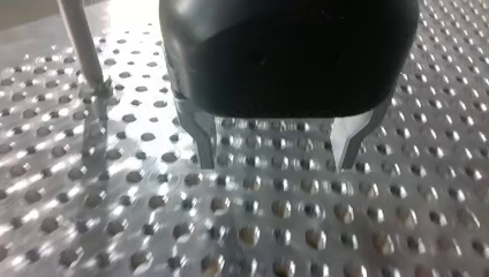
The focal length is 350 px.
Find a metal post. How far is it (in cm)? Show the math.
Pixel: (76, 37)
Edge pixels: (73, 45), (91, 39)
Apparent size = √((91 − 73)² + (45 − 39)²) = 19 px
True size ≈ 1.0 cm
Depth = focal length × true size / apparent size = 350 × 1.0 / 19 = 18.4 cm
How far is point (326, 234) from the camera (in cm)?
15.1
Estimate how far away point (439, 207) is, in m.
0.164
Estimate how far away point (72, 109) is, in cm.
20.6
